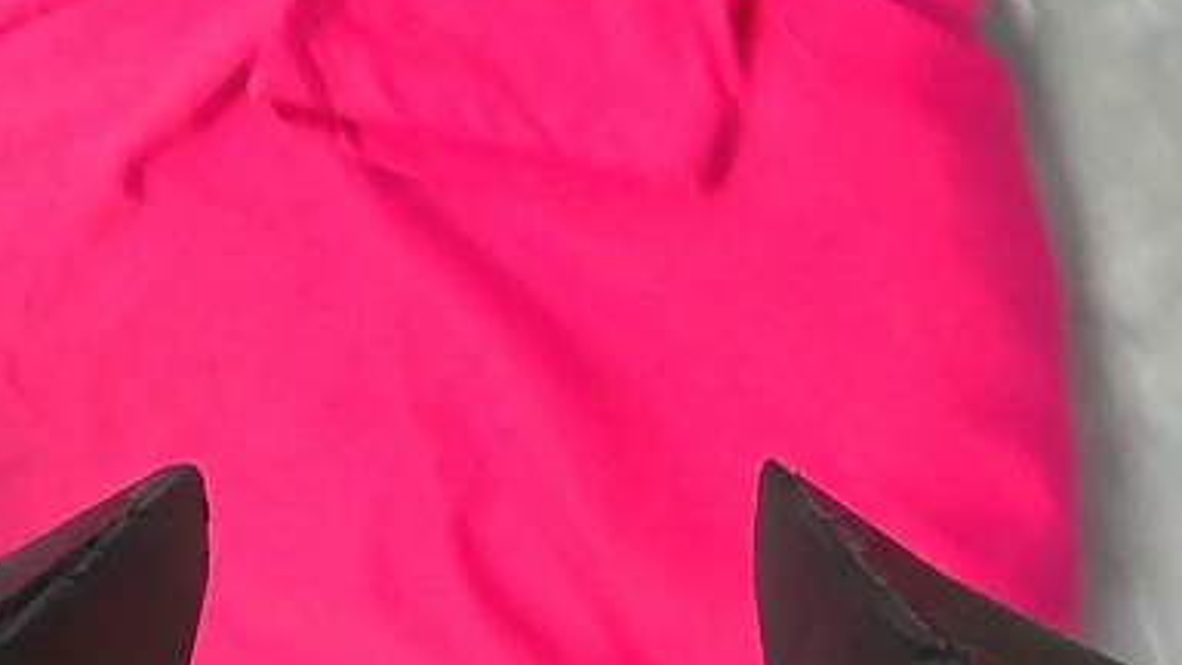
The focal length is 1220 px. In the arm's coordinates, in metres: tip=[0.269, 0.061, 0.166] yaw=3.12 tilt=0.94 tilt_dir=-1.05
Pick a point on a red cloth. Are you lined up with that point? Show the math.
Red cloth: at (463, 124)
Going straight down, the gripper lands at: (888, 370)
Offset right in the picture ~ -0.119 m
Offset up in the picture ~ 0.058 m
Picture right, in the arm's axes = (cos(yaw), sin(yaw)) = (cos(3.12), sin(3.12)) = (-1.000, 0.022)
Picture up, in the arm's axes = (-sin(yaw), cos(yaw)) = (-0.022, -1.000)
Move = offset right * picture right + offset up * picture up = -0.119 * (-1.000, 0.022) + 0.058 * (-0.022, -1.000) = (0.118, -0.061) m
New position = tip + move = (0.269, 0.061) + (0.118, -0.061) = (0.387, 0.000) m
Distance to move = sqrt(0.118**2 + (-0.061)**2) = 0.133 m
Lined up (within 0.02 m)? 0.133 >= 0.02, so no
